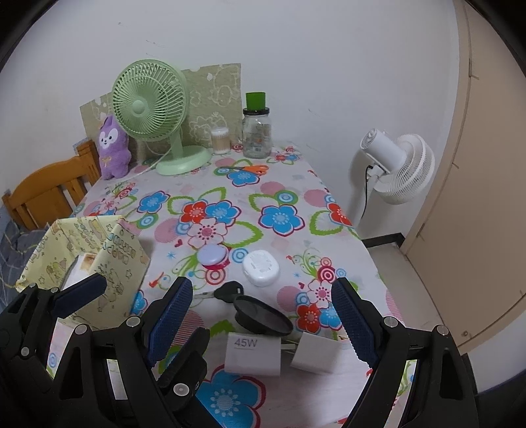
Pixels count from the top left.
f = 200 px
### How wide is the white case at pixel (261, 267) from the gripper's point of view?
4.6 cm

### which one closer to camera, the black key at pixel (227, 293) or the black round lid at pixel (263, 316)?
the black round lid

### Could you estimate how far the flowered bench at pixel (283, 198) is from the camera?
40.9 cm

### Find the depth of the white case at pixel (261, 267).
26.2 cm

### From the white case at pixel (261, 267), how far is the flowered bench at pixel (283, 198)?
18.9 cm

